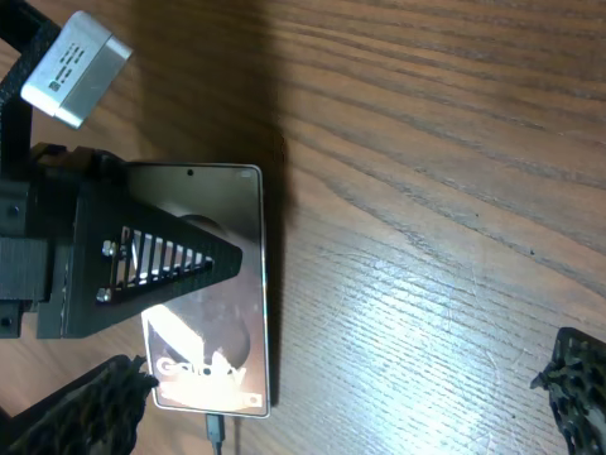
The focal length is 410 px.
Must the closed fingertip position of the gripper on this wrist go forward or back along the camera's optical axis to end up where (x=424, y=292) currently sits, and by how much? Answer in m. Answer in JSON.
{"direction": "forward", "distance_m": 0.103}

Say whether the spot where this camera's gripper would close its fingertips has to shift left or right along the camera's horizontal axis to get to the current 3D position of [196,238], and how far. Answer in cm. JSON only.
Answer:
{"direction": "left", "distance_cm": 5.6}

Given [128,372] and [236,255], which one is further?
[236,255]

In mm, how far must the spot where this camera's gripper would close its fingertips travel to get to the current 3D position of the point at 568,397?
49

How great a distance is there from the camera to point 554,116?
0.503 ft

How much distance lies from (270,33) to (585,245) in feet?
0.589

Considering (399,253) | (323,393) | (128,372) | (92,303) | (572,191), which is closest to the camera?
(128,372)

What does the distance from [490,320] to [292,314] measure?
0.111 meters

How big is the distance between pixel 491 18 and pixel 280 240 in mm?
150

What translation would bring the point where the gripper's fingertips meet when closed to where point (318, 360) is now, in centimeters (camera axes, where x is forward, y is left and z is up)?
(14.6, -0.4, -4.4)

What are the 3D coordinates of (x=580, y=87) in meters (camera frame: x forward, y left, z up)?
(0.147, -0.105, 0.053)

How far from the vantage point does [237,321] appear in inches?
9.52

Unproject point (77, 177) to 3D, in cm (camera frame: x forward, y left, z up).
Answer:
(18.1, 9.6, 2.1)

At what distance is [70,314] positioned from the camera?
173mm

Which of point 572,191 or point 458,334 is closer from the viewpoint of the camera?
point 572,191

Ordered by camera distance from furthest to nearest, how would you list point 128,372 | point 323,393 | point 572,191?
point 323,393 > point 572,191 > point 128,372

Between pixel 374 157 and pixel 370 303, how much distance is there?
3.01 inches

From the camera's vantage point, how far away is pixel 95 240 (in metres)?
0.173

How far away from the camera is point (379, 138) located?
0.194 metres

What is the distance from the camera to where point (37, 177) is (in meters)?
0.169

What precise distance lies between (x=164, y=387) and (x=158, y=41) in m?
0.218

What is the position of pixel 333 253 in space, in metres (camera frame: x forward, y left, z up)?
(0.221, -0.017, -0.014)

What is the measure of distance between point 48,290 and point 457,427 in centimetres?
19.7

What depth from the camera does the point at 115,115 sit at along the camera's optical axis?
0.294 meters

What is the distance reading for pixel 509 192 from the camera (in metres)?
0.168

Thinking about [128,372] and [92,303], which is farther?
[92,303]

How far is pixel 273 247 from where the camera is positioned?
242mm
